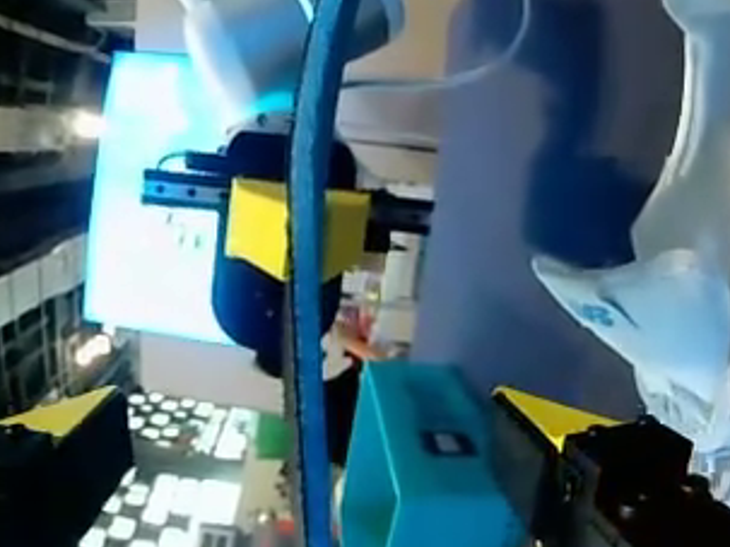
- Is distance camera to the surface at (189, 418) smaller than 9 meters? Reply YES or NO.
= YES
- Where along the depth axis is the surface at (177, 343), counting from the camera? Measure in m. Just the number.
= 2.5
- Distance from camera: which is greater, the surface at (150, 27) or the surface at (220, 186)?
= surface at (150, 27)
